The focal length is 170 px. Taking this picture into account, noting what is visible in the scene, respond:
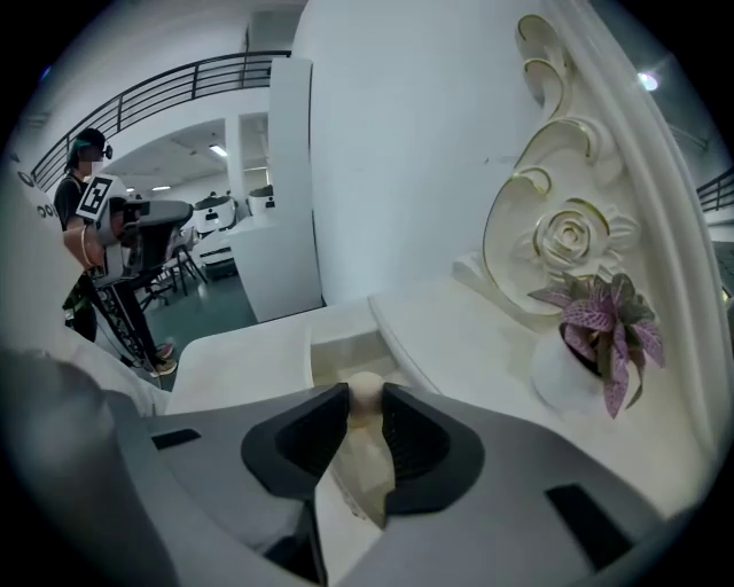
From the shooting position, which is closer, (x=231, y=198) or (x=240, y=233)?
(x=240, y=233)

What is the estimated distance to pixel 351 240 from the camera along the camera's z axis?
1.950ft

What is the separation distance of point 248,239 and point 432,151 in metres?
1.16

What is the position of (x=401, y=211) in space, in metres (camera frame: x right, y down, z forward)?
(0.068, -0.170, 0.325)

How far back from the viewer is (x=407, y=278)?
1.199 ft

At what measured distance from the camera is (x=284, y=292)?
125.6 cm

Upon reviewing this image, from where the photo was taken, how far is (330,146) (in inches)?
22.22

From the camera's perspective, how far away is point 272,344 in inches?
9.50

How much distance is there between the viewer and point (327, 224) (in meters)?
0.82

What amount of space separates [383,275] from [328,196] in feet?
1.74

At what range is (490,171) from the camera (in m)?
0.16

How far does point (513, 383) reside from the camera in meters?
0.10

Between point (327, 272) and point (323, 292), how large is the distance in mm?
325

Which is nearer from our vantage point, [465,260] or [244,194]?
[465,260]

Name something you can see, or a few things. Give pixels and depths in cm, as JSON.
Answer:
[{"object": "drawer", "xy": [342, 343], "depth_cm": 17.4}]

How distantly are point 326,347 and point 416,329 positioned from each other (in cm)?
9.3

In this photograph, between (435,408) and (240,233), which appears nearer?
(435,408)

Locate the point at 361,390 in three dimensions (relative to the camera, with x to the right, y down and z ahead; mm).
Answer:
(-4, 60, 101)
